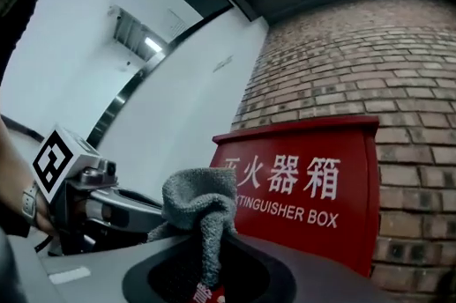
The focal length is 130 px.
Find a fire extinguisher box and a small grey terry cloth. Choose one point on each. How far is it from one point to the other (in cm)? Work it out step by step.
Fire extinguisher box: at (309, 177), depth ≈ 16.8 cm
Small grey terry cloth: at (199, 197), depth ≈ 10.4 cm
Offset in the image plane ≈ 14.9 cm
Depth offset = 16.8 - 10.4 = 6.4 cm
Distance = sqrt(offset in the image plane^2 + depth offset^2) = sqrt(14.9^2 + 6.4^2) = 16.2 cm
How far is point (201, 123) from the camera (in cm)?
69.3
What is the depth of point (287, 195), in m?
0.180
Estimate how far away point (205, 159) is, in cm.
65.0
